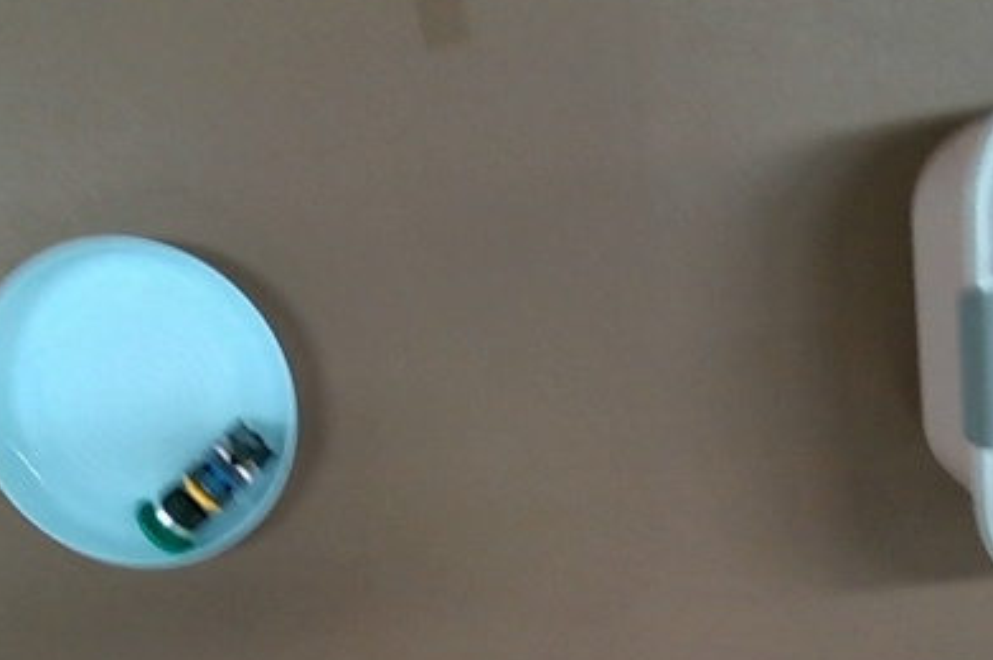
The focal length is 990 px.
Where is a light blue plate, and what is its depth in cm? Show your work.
Position in the image: (120, 354)
Edge pixels: (8, 278), (256, 526)
Size in the image = √((256 - 8)² + (526 - 278)²) = 351 px
True size ≈ 19.1 cm
Distance from the camera = focal length · true size / size in the image = 990 · 19.1 / 351 = 53.9 cm
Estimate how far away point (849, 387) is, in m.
0.539
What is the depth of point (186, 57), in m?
0.515
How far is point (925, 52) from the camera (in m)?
0.495
